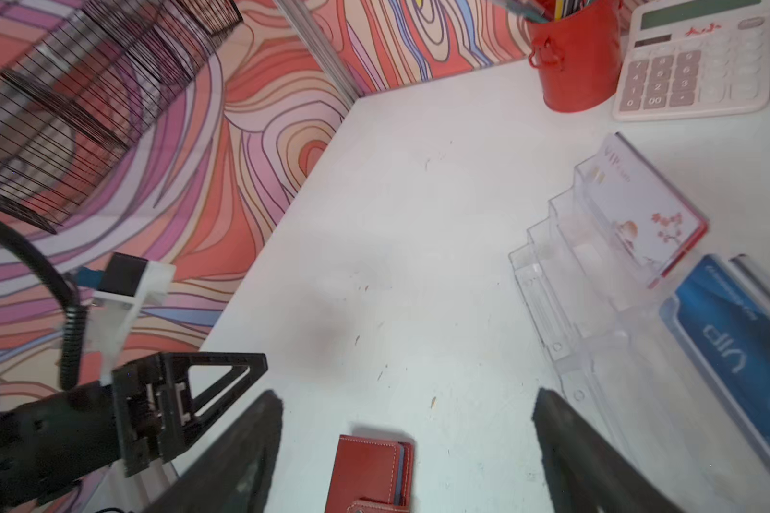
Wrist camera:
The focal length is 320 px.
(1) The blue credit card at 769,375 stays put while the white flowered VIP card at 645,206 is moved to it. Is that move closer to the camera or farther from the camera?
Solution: Closer
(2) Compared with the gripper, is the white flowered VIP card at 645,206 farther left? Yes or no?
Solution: No
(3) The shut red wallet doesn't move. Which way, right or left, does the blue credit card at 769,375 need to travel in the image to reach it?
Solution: Left
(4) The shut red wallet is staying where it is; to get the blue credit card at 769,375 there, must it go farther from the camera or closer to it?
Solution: Farther
